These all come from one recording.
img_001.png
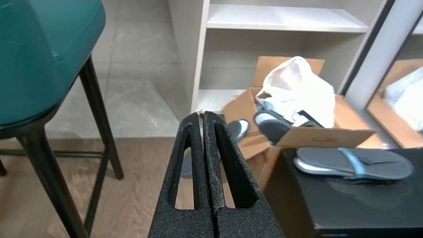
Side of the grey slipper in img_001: right.
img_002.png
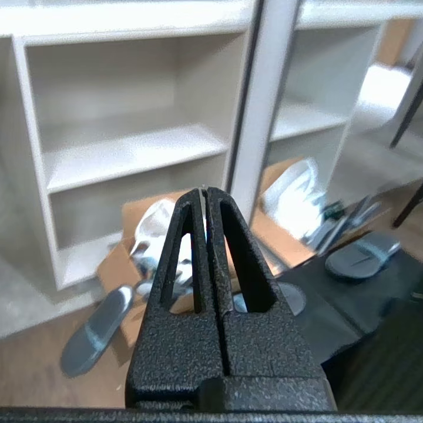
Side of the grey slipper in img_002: left.
